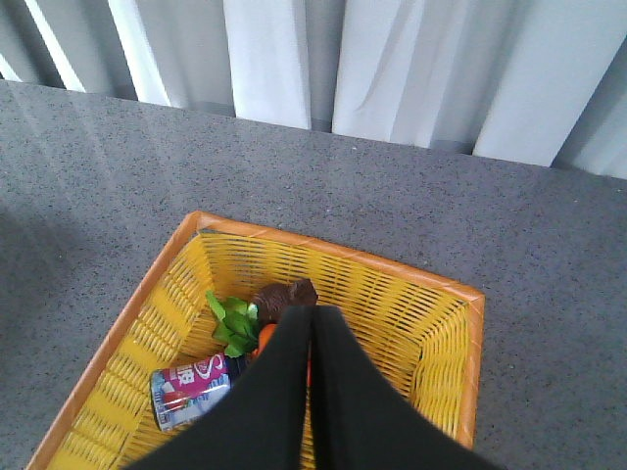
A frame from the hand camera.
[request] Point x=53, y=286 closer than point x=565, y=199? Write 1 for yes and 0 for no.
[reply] 1
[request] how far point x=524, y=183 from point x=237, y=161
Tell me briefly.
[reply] ~35.0 cm
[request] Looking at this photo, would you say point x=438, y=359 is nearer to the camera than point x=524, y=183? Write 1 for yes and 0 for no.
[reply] 1
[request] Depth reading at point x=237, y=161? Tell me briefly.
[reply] 59.5 cm, roughly.
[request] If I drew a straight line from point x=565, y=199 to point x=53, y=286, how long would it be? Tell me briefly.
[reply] Just about 57.5 cm.
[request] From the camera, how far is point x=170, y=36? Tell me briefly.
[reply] Somewhere near 58.1 cm.
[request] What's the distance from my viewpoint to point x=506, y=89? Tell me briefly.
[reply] That's 52.8 cm.
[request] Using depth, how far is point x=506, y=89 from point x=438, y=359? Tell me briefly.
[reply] That's roughly 30.2 cm.
